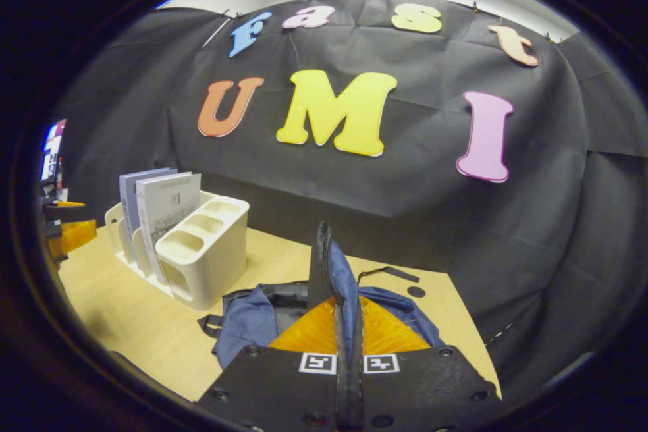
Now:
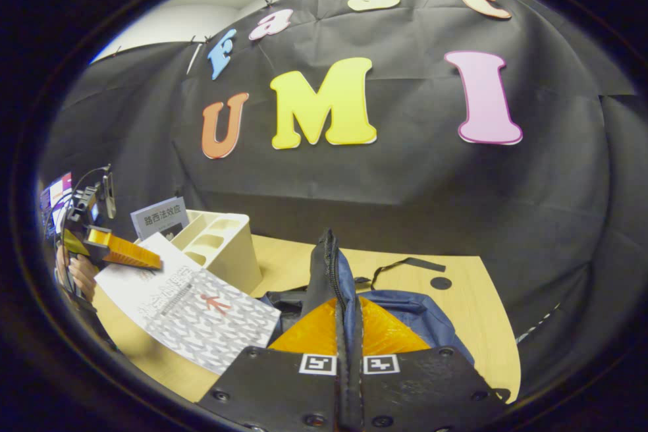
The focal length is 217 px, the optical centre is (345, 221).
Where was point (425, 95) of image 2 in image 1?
[435, 125]
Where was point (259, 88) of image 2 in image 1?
[277, 77]
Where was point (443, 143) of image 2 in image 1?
[441, 171]
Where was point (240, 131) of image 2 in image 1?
[244, 115]
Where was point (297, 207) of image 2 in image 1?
[287, 203]
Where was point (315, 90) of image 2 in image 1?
[336, 94]
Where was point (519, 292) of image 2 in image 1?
[478, 308]
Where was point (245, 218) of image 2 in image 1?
[246, 205]
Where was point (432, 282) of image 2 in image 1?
[409, 290]
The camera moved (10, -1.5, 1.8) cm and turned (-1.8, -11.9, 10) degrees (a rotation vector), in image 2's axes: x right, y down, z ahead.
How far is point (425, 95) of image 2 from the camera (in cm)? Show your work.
Same point in image 1: (435, 125)
Lens distortion: too large to triangulate
Depth ~ 43.2 cm
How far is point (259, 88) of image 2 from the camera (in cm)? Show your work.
Same point in image 1: (277, 77)
Lens distortion: too large to triangulate
Depth ~ 62.4 cm
